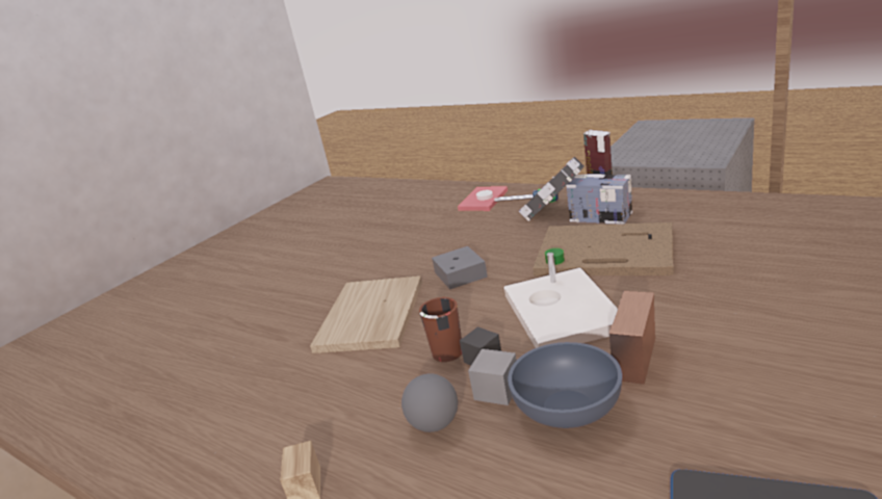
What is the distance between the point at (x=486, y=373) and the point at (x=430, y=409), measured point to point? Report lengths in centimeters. 7.3
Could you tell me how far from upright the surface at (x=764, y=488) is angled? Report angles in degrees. 90
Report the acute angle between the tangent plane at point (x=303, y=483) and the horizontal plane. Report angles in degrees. 90
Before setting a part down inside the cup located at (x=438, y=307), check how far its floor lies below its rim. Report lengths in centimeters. 6.2
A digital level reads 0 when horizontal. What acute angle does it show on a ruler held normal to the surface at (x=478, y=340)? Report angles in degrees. 89
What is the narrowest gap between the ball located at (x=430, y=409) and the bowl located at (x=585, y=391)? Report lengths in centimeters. 5.3
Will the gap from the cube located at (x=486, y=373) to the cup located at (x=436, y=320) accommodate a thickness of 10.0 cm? No
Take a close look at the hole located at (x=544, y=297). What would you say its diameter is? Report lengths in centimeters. 4.1
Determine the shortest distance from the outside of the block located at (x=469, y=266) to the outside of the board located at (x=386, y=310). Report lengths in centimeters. 2.7
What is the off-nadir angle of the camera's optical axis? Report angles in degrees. 65
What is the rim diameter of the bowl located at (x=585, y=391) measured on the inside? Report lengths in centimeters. 10.2
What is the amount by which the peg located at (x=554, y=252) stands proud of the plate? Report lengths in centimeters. 1.4
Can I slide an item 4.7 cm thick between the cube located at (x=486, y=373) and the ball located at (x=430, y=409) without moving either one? No
